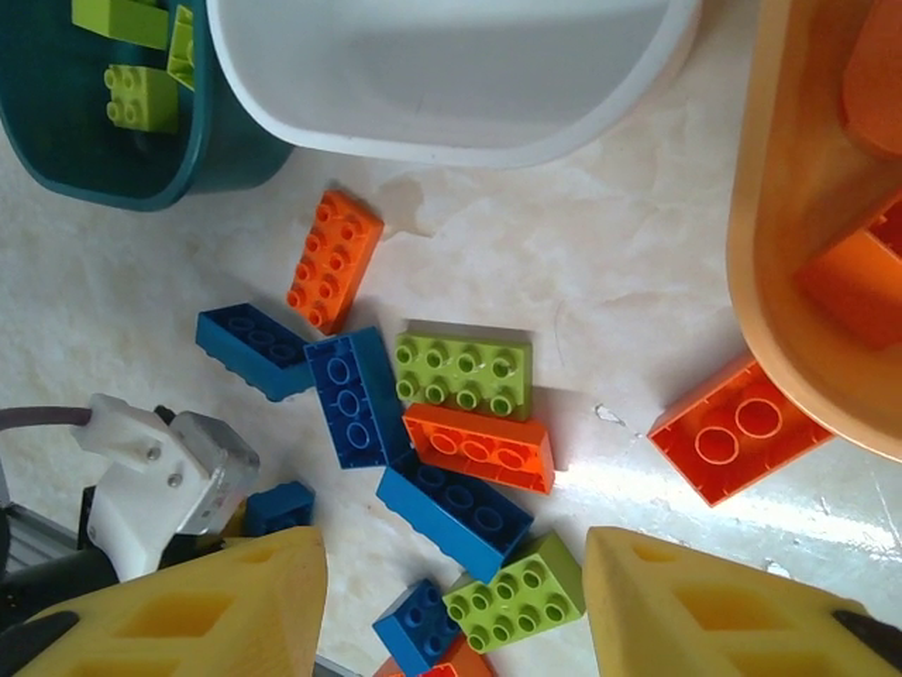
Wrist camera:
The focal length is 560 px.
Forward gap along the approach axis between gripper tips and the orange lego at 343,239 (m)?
About 0.179 m

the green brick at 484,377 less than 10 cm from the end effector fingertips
Nope

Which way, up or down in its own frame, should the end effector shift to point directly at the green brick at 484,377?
Down

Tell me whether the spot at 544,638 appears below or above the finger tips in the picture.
Below

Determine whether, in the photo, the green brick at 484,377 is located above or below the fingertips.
Above

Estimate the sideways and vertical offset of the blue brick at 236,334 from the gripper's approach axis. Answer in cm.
Left by 11.0 cm / down by 4.7 cm

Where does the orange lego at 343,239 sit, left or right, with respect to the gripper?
Left

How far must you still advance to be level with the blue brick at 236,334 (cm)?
About 19.0 cm

